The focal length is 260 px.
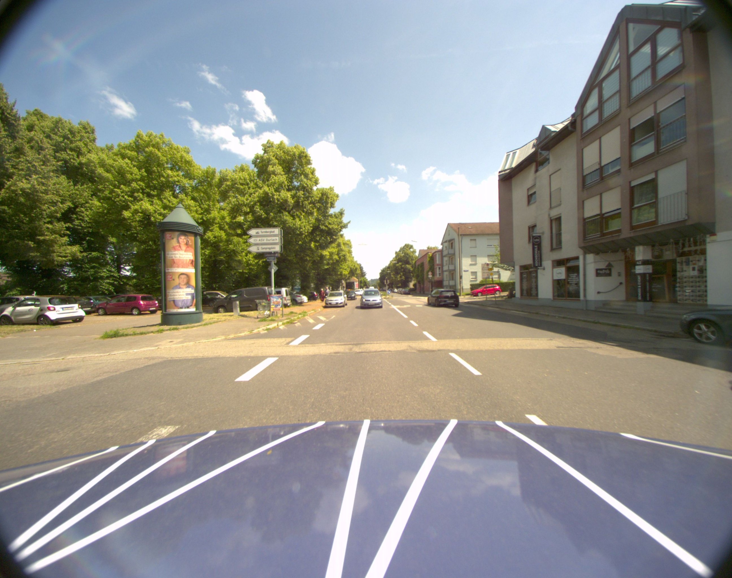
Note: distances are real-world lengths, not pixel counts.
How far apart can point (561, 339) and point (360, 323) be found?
309 inches

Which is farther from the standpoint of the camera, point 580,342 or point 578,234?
point 578,234

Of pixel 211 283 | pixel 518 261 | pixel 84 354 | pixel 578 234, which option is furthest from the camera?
pixel 211 283

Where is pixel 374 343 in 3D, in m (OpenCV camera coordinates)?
(0.22, 1.67, 8.28)

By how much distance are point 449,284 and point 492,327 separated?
34.9 metres

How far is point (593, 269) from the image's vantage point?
45.6 ft

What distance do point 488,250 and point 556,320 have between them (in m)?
33.5

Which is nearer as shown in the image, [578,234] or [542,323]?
[542,323]

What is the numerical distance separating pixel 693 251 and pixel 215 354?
55.8 ft

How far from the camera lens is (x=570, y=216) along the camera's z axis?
1541 cm

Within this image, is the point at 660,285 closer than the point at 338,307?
Yes

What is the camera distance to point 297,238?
63.1 ft

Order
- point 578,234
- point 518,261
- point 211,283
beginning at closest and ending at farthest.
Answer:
point 578,234 < point 518,261 < point 211,283

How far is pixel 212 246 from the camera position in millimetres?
31848

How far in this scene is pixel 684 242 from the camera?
32.2ft

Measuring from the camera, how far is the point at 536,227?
723 inches

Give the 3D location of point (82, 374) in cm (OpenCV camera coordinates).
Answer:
(-642, 187, 579)

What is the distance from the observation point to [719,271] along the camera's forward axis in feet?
29.4

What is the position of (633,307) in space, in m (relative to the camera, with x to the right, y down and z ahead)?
(13.04, 0.76, 12.60)

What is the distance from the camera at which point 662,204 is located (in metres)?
10.1

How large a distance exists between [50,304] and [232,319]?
30.2 ft

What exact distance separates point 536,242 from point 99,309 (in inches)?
1216

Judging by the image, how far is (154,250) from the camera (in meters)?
24.2
